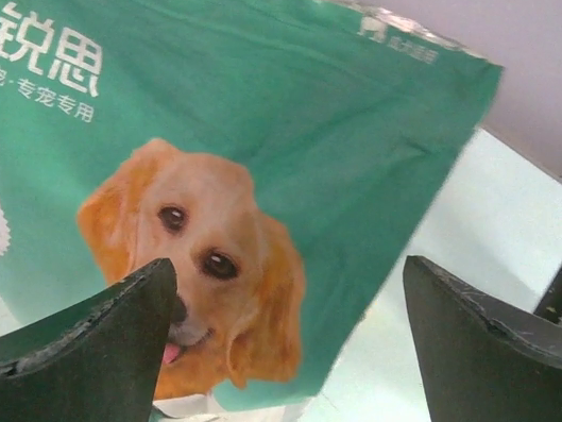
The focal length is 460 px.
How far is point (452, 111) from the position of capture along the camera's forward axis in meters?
0.130

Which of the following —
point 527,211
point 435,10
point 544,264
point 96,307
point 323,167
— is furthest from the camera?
point 435,10

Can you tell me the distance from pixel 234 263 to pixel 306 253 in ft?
0.087

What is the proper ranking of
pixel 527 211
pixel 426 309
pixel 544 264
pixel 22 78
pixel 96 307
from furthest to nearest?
pixel 527 211 > pixel 544 264 > pixel 22 78 > pixel 426 309 > pixel 96 307

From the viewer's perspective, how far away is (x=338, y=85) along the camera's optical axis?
0.136m

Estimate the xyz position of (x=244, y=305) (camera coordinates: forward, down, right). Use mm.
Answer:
(168, 35, -13)

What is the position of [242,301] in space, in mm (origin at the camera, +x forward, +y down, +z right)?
(167, 33, -14)

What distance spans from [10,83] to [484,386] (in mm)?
195

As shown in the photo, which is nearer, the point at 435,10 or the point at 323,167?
the point at 323,167

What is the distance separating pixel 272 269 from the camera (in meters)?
0.162

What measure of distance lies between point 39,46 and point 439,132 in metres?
0.149

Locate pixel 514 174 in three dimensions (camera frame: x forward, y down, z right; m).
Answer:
(0.592, -0.048, 0.308)

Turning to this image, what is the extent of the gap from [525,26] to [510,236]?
0.281 metres

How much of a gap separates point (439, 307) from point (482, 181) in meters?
0.518

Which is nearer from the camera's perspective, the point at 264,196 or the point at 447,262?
the point at 264,196

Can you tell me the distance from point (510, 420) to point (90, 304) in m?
0.088

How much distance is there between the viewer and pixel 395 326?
1.498 feet

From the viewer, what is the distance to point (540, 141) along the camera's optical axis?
65.6 centimetres

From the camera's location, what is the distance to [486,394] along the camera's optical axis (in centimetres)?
8.5

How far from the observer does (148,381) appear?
12.3 centimetres

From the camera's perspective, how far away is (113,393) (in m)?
0.099

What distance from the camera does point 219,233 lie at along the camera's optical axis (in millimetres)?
163

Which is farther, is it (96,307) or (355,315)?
(355,315)
